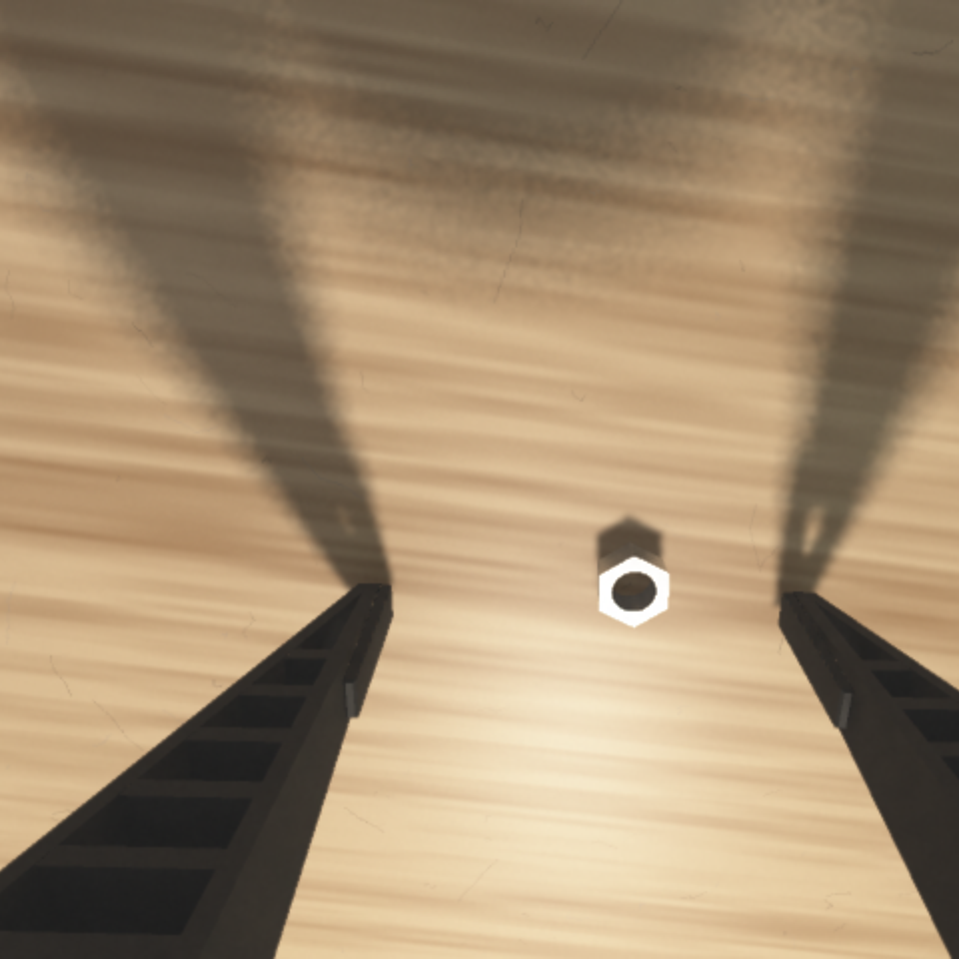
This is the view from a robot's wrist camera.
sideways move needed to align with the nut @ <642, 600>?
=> right: 1.1 cm
